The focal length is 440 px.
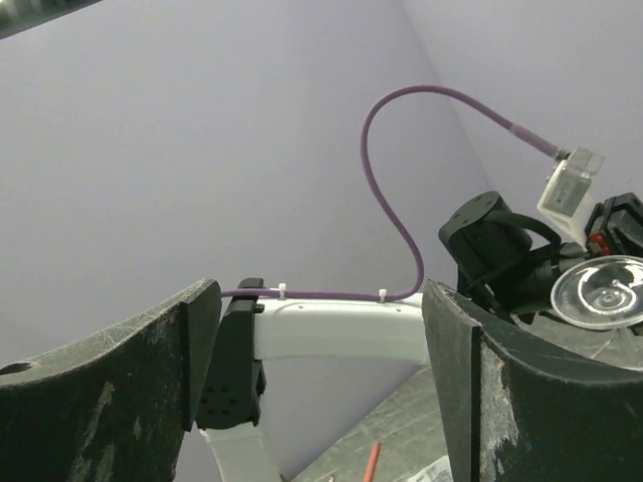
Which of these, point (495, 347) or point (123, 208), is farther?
point (123, 208)

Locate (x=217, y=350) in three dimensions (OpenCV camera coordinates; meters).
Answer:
(-0.093, 0.099, 0.395)

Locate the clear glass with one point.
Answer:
(610, 290)

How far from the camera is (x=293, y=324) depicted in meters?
0.402

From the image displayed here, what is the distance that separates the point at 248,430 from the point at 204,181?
1.497 feet

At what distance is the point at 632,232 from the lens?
322 mm

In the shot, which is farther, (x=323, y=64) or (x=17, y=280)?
(x=323, y=64)

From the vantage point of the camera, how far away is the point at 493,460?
0.081 m

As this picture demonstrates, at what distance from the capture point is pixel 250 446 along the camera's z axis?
1.441ft

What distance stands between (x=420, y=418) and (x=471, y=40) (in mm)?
695

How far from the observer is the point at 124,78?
2.329 ft

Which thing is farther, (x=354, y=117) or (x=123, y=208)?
(x=354, y=117)

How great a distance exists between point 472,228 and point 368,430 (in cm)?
56.4

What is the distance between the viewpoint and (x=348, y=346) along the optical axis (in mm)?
409

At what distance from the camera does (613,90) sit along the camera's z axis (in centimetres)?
62.3

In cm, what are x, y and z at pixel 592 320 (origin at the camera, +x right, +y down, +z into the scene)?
(17.7, 5.2, 27.7)

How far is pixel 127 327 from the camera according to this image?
10.1cm

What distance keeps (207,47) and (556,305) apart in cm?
69.1
